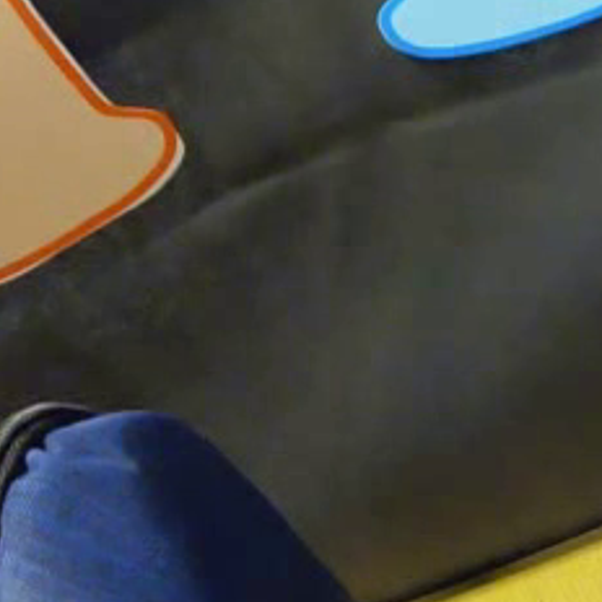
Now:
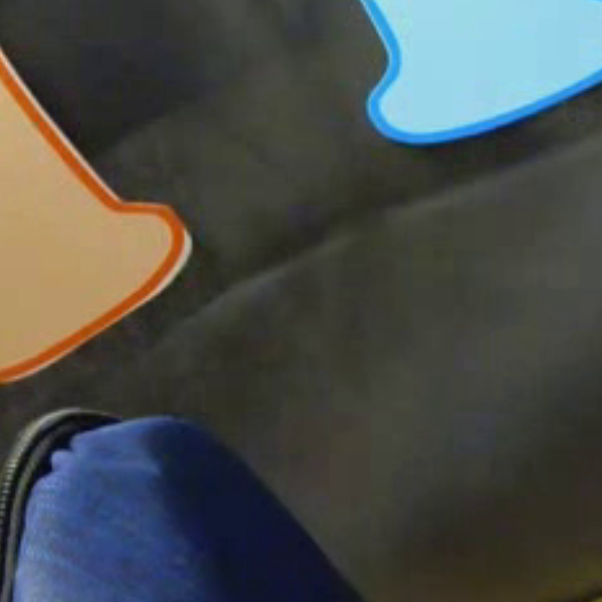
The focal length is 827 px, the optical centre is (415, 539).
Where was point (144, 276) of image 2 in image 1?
[132, 182]
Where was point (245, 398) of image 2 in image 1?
[230, 311]
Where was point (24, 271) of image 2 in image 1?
[6, 176]
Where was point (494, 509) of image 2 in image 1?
[484, 438]
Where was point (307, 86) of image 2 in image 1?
out of view
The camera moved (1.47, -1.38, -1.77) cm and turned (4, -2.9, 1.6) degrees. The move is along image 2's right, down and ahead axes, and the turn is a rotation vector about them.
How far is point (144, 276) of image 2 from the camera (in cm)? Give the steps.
Same point in image 1: (132, 182)
Lens distortion: too large to triangulate
Depth by eye ≈ 37.9 cm
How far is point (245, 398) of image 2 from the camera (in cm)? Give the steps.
Same point in image 1: (230, 311)
Lens distortion: too large to triangulate
Depth by eye ≈ 42.3 cm
